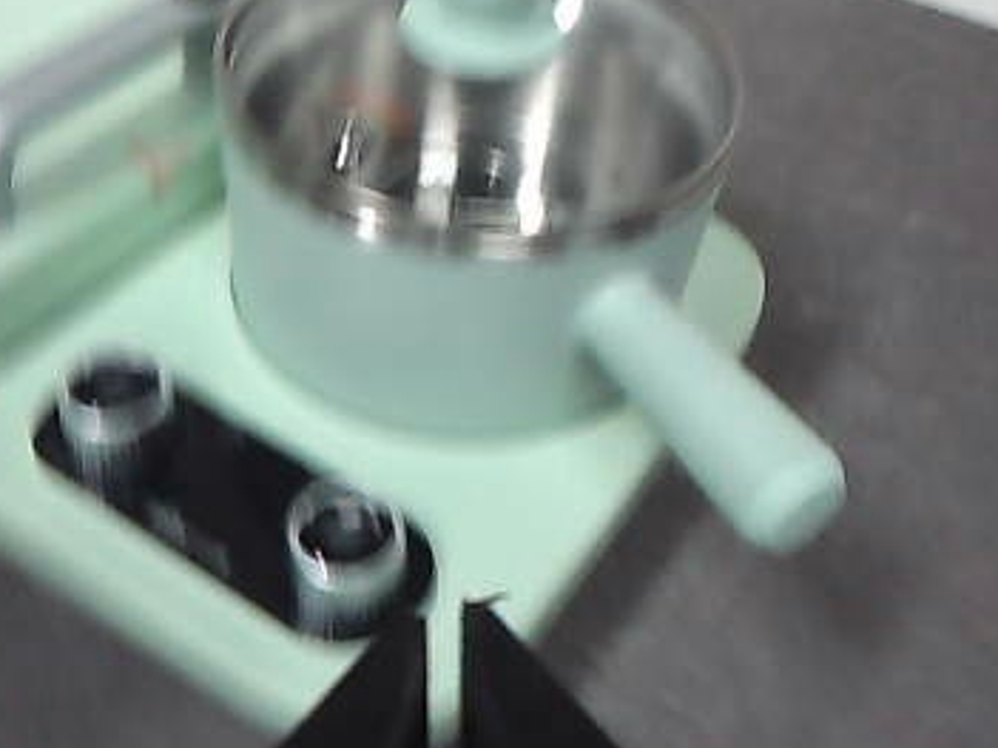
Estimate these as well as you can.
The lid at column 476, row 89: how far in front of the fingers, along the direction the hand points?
The lid at column 476, row 89: 261 millimeters.

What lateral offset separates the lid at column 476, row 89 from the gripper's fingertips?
Probably 10 millimeters to the right.

